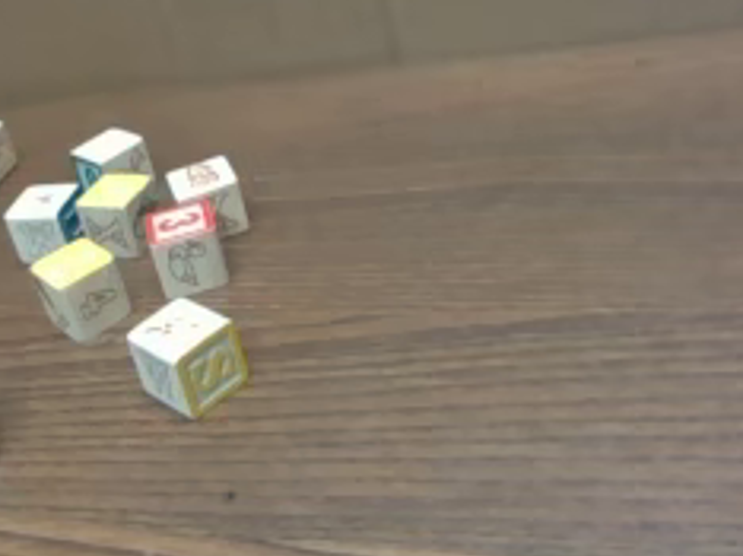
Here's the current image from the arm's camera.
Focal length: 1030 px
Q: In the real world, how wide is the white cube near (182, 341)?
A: Close to 42 millimetres.
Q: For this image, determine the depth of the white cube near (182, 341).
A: Maybe 390 millimetres.
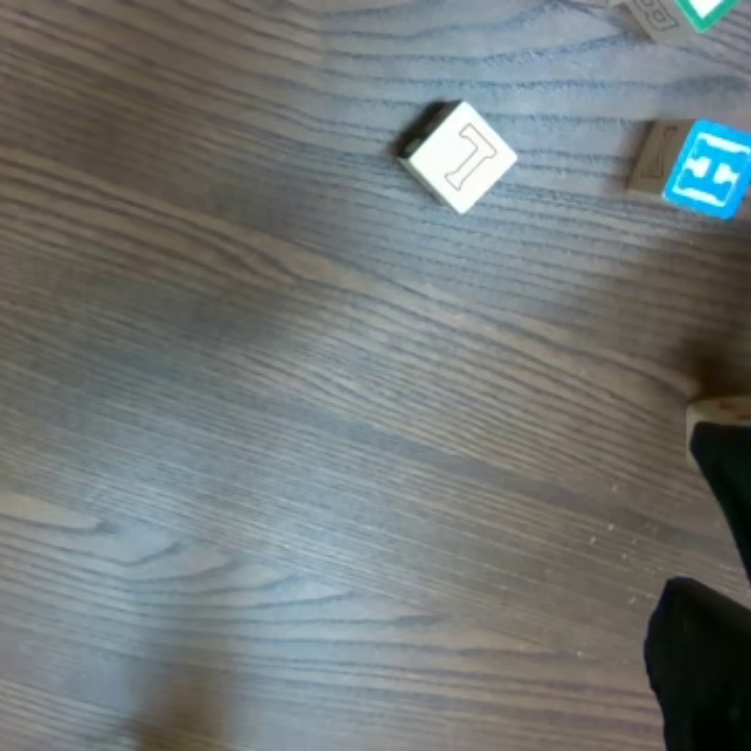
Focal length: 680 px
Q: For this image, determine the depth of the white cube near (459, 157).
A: Maybe 253 millimetres.
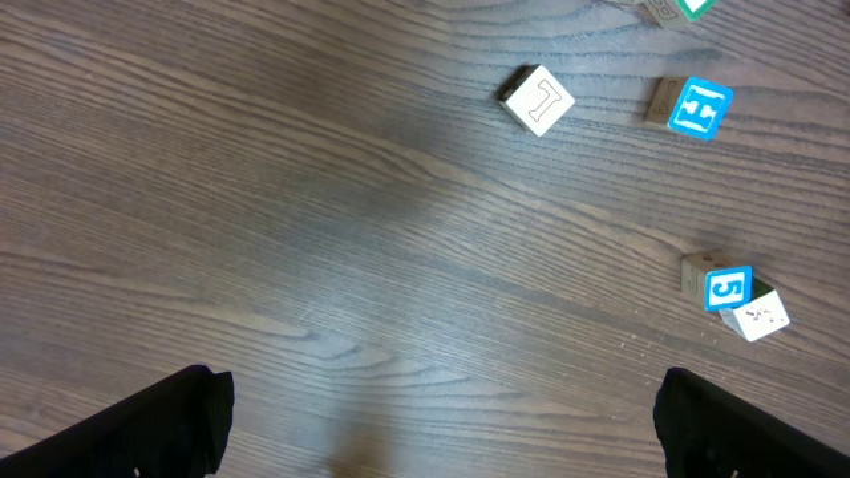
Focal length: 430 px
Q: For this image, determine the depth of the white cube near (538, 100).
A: Maybe 253 millimetres.
